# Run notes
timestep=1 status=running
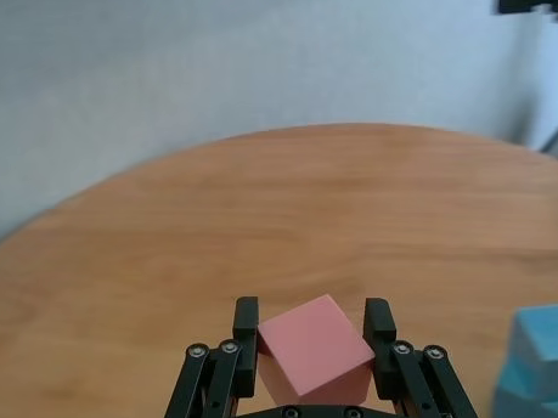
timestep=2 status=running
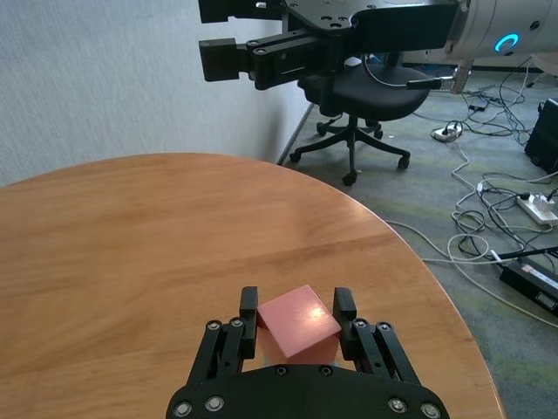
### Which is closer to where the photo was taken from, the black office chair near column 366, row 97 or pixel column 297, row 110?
black office chair near column 366, row 97

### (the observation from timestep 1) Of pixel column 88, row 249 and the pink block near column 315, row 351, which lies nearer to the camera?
pink block near column 315, row 351

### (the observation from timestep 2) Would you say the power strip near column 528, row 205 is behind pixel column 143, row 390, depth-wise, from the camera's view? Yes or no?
yes

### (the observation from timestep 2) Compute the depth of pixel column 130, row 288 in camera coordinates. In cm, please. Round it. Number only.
30

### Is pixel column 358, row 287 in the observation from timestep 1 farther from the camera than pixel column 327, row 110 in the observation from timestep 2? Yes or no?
no

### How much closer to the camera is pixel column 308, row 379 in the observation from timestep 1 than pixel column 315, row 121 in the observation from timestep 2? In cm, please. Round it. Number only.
215

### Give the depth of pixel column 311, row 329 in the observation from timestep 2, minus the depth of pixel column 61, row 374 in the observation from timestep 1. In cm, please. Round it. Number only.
-16

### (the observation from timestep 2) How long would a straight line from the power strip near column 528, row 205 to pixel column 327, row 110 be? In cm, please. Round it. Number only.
98

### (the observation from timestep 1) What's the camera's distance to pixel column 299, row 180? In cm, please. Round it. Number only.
48

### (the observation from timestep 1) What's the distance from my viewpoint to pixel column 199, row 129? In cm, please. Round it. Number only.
62

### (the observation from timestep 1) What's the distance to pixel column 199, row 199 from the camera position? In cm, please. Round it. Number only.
48

